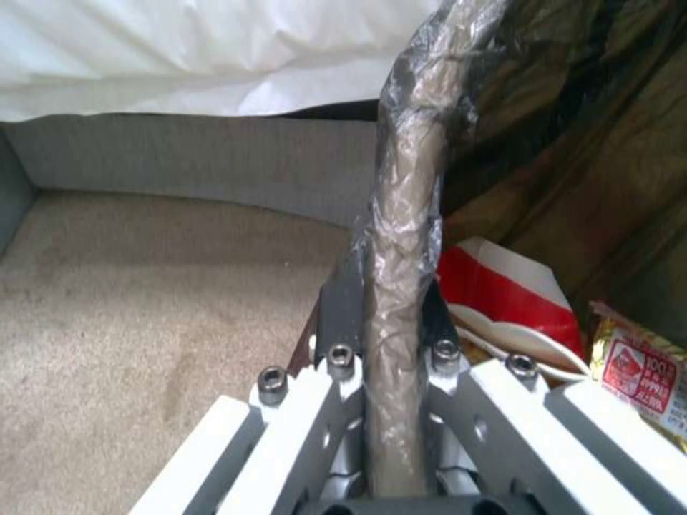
[request] Estimate the camera's range to the spot at pixel (x=165, y=290). Measure in millimetres. Number only.
[reply] 540
[request] Check: the crushed red-and-white cup nearer than 100 millimetres to camera?
[reply] no
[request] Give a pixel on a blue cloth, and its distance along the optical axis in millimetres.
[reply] not visible
